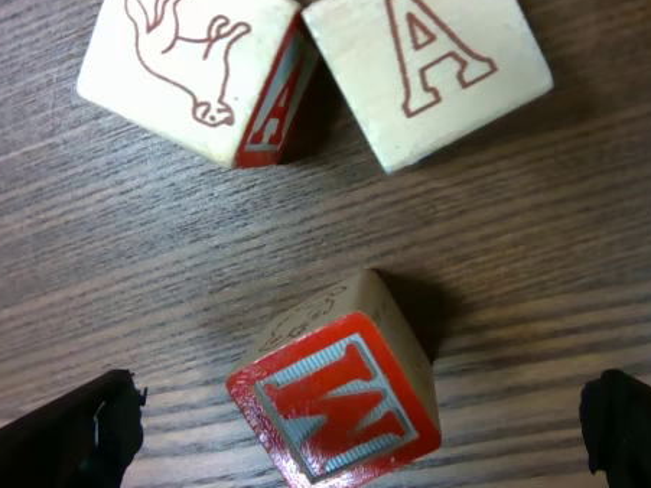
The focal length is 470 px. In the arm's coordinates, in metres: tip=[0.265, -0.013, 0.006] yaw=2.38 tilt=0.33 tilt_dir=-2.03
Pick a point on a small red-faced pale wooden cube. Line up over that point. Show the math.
Small red-faced pale wooden cube: pixel (332, 377)
Spot straight below the gripper: (365, 395)
Offset right in the picture ≈ -0.004 m
Offset up in the picture ≈ 0.010 m
Picture right, in the arm's axes = (cos(yaw), sin(yaw)) = (cos(2.38), sin(2.38)) = (-0.724, 0.690)
Picture up, in the arm's axes = (-sin(yaw), cos(yaw)) = (-0.690, -0.724)
Move = offset right * picture right + offset up * picture up = -0.004 * (-0.724, 0.690) + 0.010 * (-0.690, -0.724) = (-0.004, -0.010) m
Target = tip + move = (0.265, -0.013) + (-0.004, -0.010) = (0.261, -0.023) m
Length of the move = sqrt((-0.004)^2 + (-0.010)^2) = 0.011 m
Lined up before the move (within 0.02 m)? 0.011 < 0.02, so yes
